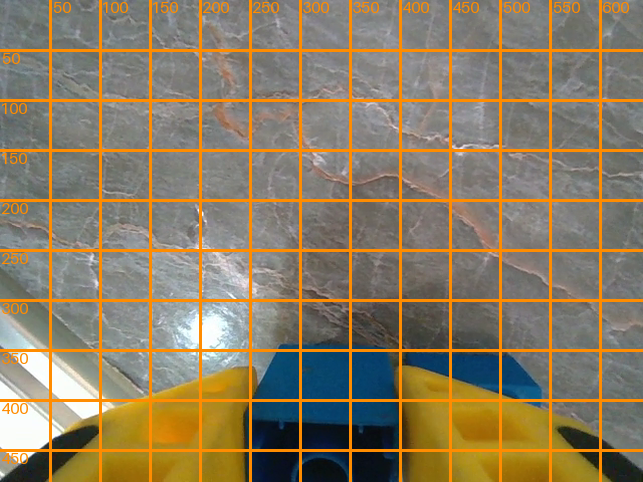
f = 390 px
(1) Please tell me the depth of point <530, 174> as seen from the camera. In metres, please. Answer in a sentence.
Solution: From the lens, point <530, 174> is about 0.109 m away.
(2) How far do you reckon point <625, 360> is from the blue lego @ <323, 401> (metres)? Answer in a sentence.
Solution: A string stretched from point <625, 360> to the blue lego @ <323, 401> would measure 0.091 m.
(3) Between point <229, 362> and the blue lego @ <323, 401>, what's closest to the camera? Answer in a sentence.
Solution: Looking at point <229, 362> and the blue lego @ <323, 401>, the camera sits closer to the blue lego @ <323, 401>.
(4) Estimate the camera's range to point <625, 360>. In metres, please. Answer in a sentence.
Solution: In camera coordinates, point <625, 360> has a depth of 0.112 m.
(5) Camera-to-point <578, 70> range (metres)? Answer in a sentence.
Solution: In camera coordinates, point <578, 70> has a depth of 0.104 m.
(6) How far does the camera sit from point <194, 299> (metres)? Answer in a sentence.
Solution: The estimated depth of point <194, 299> from the camera is 0.122 m.
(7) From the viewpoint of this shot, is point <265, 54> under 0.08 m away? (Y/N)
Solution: N.
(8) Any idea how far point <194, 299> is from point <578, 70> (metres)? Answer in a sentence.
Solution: Point <578, 70> lies at a distance from point <194, 299> of about 0.128 m.
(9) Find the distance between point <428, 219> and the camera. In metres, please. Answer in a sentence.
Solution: Along the camera's viewing axis, point <428, 219> is 0.113 m out.
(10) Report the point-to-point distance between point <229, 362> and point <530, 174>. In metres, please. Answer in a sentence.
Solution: The direct distance between point <229, 362> and point <530, 174> works out to 0.106 m.
